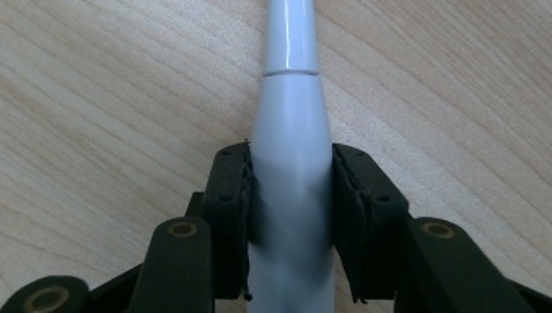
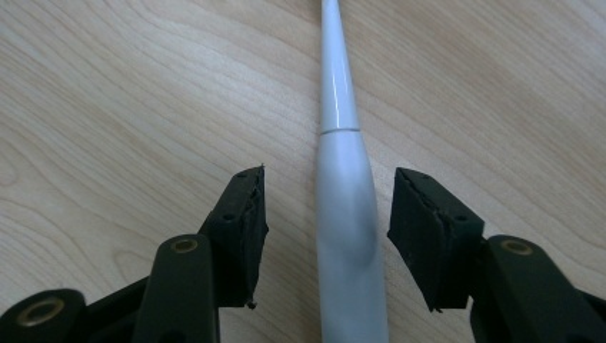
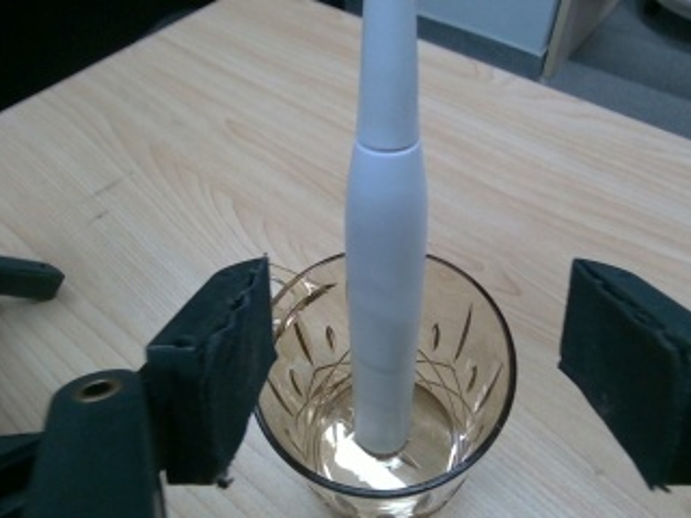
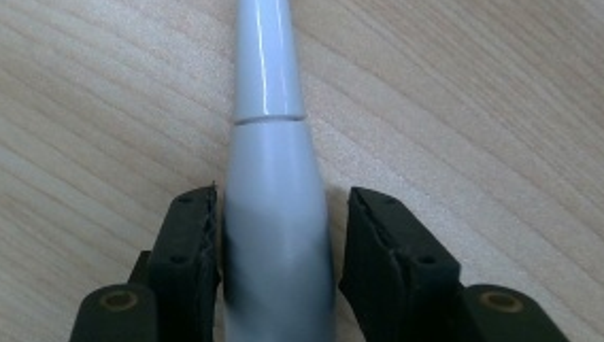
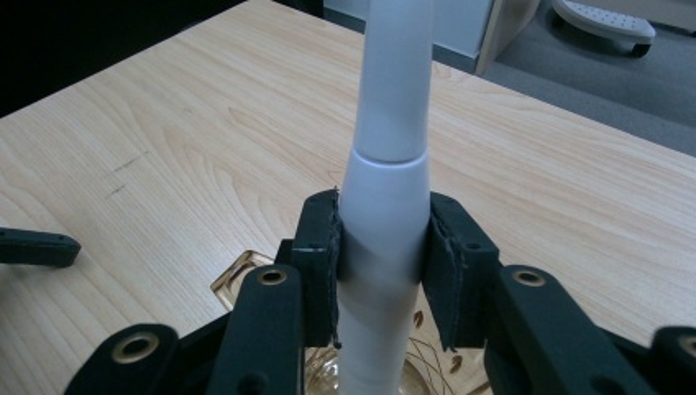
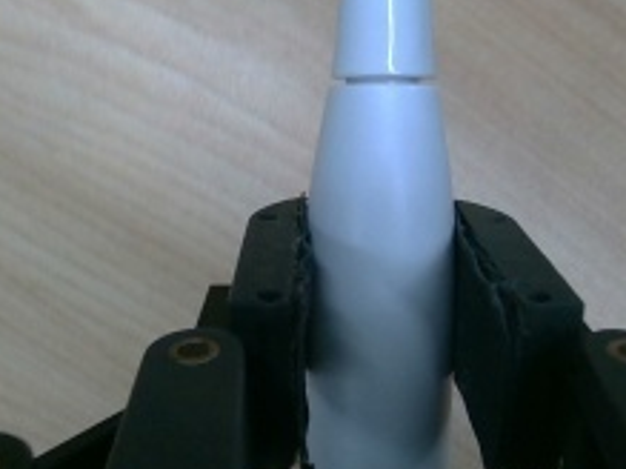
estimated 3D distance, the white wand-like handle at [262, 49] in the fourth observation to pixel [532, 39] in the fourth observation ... 0.073 meters
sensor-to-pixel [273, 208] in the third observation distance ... 0.311 meters
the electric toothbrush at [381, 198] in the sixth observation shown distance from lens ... 0.087 meters
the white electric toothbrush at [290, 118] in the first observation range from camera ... 0.084 meters
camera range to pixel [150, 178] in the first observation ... 0.110 meters
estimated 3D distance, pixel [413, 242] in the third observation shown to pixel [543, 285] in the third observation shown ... 0.162 meters
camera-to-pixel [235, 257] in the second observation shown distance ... 0.071 meters
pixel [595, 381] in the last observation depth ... 0.066 meters
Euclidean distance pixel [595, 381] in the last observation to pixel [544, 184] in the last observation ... 0.119 meters
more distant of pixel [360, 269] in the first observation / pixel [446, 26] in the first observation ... pixel [446, 26] in the first observation
